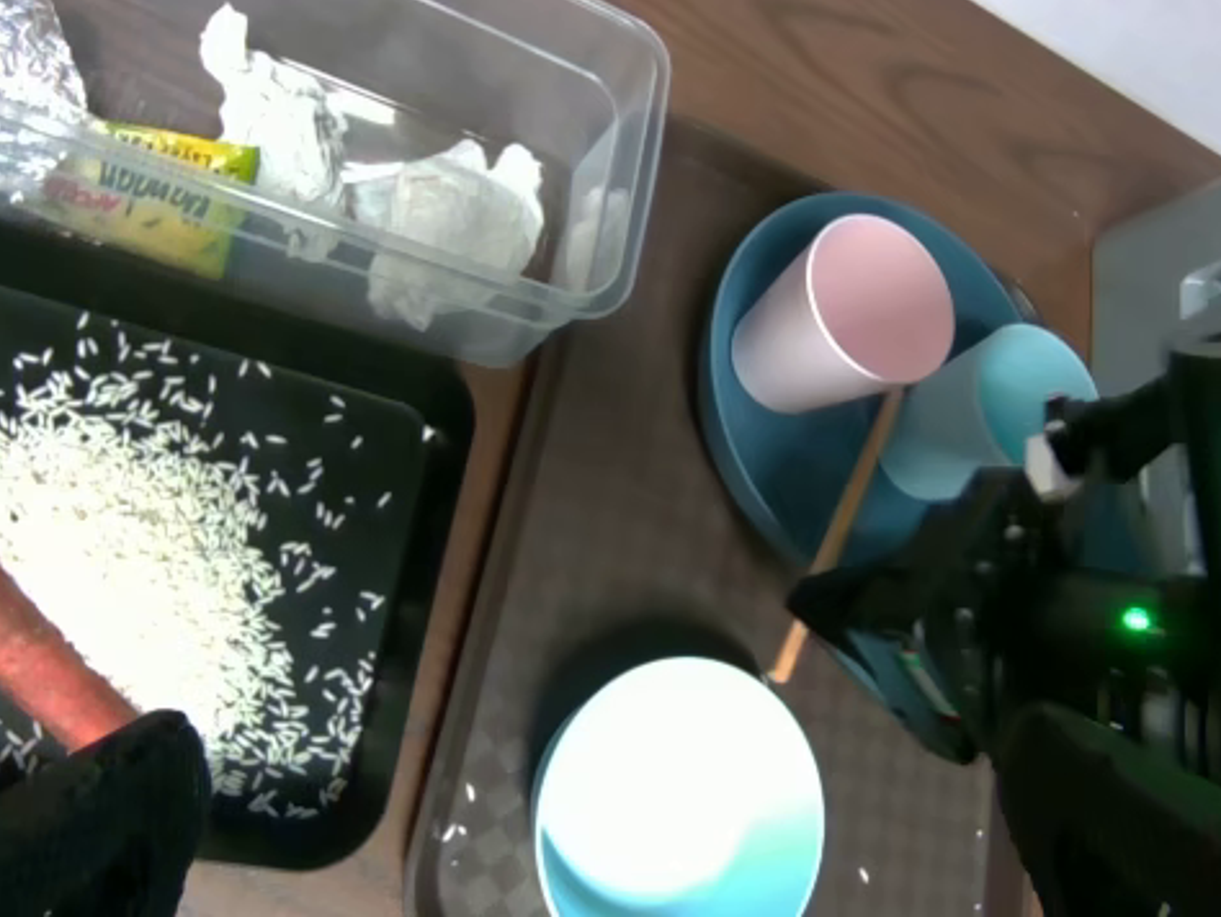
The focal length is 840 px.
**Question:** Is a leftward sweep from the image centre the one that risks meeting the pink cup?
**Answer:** no

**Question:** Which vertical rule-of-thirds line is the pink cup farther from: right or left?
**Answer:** left

